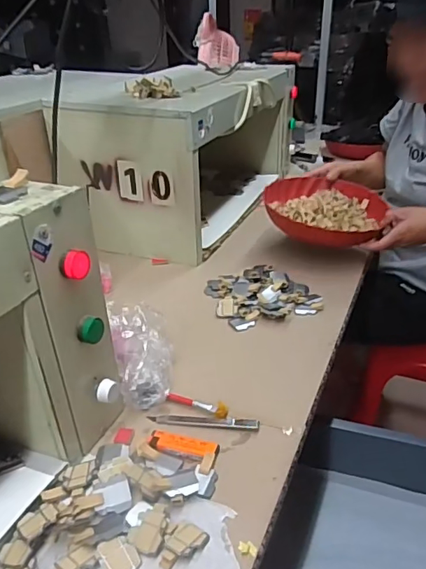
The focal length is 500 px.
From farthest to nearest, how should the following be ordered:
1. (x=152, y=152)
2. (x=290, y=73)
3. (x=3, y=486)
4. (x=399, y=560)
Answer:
(x=290, y=73) → (x=152, y=152) → (x=399, y=560) → (x=3, y=486)

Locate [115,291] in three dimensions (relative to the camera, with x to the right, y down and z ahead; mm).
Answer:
(-167, 14, 878)

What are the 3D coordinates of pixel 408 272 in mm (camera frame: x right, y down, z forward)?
(431, -25, 1086)

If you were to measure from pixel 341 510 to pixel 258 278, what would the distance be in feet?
1.31

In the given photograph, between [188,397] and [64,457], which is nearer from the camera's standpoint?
[64,457]

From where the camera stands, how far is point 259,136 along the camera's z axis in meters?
1.37

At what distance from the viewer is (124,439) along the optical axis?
22.47 inches

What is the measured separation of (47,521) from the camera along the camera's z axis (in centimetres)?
45.6

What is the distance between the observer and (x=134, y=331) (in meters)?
0.62

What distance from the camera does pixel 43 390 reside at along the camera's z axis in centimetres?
48.6

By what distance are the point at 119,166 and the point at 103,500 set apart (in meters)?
0.62

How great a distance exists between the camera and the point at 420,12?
84.9 centimetres

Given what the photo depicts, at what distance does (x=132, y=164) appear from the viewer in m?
0.93

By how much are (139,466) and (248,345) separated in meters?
0.28

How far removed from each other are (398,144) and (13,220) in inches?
36.35

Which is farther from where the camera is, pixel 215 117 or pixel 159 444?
pixel 215 117

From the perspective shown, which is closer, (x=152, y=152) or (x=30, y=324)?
(x=30, y=324)

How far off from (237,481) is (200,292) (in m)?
0.41

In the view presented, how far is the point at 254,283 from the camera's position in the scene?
2.822 feet

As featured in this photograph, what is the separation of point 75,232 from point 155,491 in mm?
266

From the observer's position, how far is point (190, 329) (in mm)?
761

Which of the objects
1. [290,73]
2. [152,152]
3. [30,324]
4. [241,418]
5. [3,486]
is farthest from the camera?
[290,73]

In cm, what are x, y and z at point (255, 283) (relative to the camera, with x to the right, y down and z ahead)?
(7.4, 0.0, 85.8)
